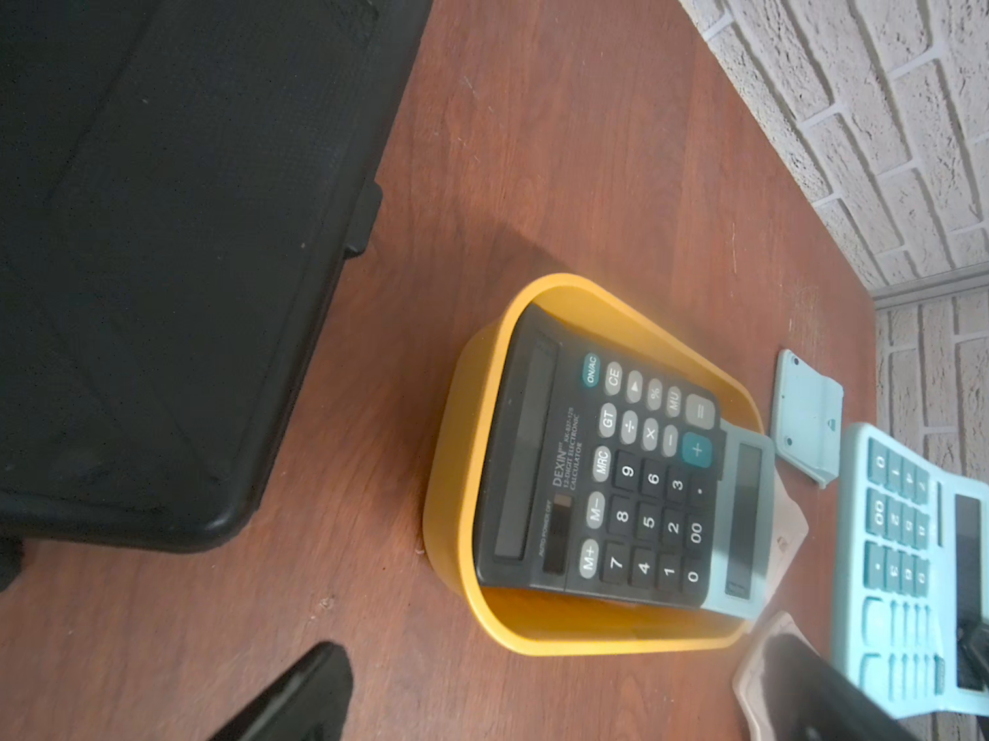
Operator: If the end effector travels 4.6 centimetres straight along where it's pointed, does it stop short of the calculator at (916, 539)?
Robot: Yes.
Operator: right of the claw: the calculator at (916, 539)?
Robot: Yes.
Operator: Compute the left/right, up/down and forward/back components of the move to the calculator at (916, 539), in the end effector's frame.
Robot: Right: 17.9 centimetres, then down: 6.8 centimetres, then forward: 10.5 centimetres.
